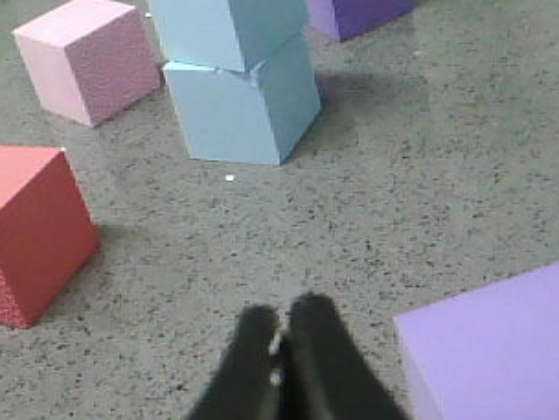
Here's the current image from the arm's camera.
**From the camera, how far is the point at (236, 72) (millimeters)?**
approximately 470 millimeters

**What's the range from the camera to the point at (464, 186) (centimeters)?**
approximately 44.6 centimeters

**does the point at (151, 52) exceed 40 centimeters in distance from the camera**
yes

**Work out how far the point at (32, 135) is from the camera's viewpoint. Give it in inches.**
approximately 23.3 inches

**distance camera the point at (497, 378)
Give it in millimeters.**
approximately 268 millimeters

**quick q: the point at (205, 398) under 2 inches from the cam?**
no

